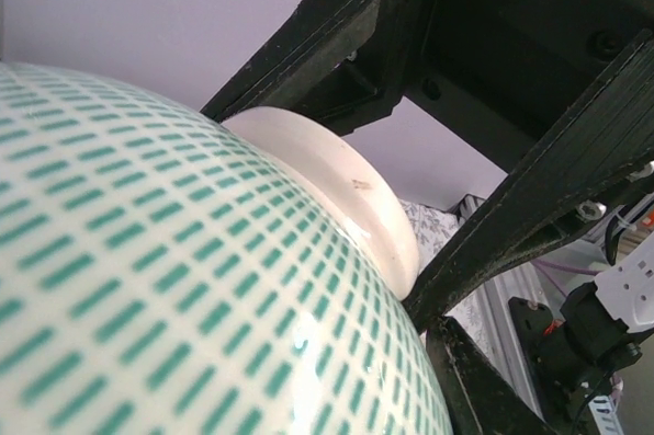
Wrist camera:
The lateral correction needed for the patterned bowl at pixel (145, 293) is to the left.
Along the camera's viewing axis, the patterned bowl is 1.8in out.
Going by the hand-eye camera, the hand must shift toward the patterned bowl up.
